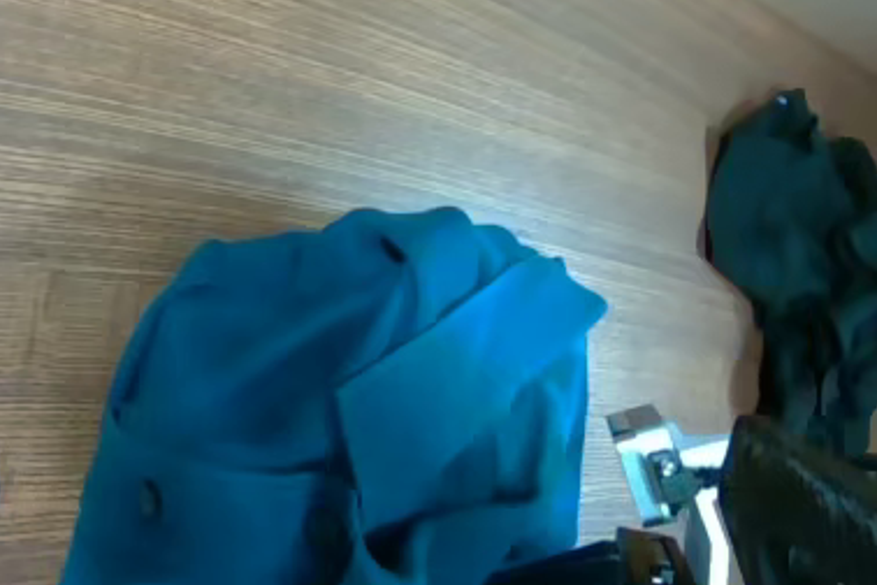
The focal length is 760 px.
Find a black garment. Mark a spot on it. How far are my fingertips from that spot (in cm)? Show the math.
Where the fingertips would meet: at (355, 451), depth ≈ 9.5 cm
Black garment: at (813, 244), depth ≈ 57.3 cm
Forward = object depth − fingertip depth = 57.3 − 9.5 = 47.8 cm
Right of the fingertips ≈ 34.6 cm
Down from the fingertips ≈ 1.2 cm
Distance = √(forward² + right² + down²) = √(47.8² + 34.6² + 1.2²) = 59.0 cm
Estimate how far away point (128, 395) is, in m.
0.30
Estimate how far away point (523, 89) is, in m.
0.45
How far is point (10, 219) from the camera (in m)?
0.29
